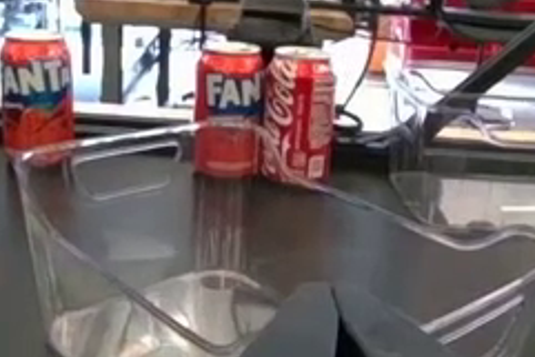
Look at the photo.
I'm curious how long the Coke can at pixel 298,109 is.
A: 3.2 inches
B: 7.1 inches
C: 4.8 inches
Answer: C: 4.8 inches
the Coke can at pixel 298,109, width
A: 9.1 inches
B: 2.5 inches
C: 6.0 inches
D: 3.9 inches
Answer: B: 2.5 inches
